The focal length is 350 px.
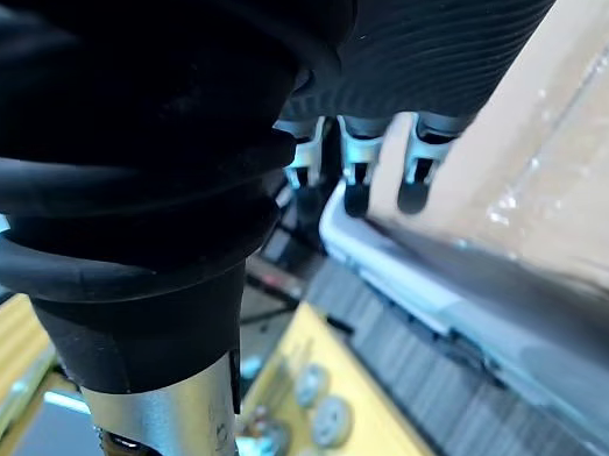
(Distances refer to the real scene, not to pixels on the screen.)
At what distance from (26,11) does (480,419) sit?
756mm

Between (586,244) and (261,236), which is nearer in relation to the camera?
(261,236)

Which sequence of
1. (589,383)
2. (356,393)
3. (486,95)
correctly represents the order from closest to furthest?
1. (486,95)
2. (589,383)
3. (356,393)

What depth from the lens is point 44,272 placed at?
5.5 centimetres

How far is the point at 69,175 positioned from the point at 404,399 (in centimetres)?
85.0

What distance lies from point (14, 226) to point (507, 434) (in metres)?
0.71

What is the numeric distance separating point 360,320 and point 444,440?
421 mm

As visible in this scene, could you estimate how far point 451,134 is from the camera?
112 mm

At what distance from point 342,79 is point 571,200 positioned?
116 millimetres

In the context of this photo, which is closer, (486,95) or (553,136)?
(486,95)

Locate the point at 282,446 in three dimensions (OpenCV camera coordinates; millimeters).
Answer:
(-47, 481, 749)

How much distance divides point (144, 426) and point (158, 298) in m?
0.03

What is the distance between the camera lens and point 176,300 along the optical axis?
2.43 inches

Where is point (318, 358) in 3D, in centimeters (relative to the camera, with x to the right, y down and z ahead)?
(3.8, 33.7, 88.5)

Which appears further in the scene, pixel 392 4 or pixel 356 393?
pixel 356 393

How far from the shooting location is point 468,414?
0.62m

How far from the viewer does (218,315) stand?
0.225 feet

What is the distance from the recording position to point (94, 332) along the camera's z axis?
0.06 m

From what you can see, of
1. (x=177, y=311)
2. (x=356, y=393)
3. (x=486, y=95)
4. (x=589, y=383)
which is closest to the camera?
(x=177, y=311)

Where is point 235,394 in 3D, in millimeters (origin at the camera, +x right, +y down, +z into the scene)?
(-17, 41, 85)

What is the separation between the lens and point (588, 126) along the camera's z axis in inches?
5.93

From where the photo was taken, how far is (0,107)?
4.7cm

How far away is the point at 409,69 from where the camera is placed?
0.08 metres
